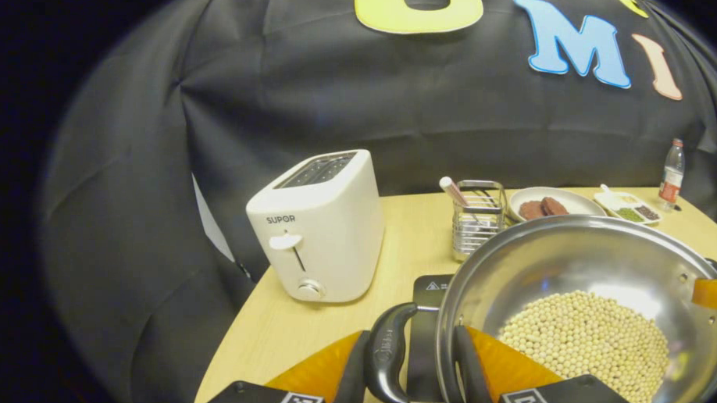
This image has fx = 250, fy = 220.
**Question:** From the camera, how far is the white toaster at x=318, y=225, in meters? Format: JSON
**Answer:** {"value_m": 0.264}

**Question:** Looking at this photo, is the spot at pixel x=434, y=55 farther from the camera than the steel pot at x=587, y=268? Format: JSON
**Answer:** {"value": true}

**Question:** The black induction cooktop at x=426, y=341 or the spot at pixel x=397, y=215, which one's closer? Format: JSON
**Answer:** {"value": "black induction cooktop at x=426, y=341"}

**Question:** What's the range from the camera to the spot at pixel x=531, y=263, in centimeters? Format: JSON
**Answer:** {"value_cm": 18.1}

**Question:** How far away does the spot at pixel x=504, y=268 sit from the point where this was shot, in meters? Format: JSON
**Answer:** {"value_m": 0.178}

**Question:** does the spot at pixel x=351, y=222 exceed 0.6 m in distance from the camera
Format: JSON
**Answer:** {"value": false}

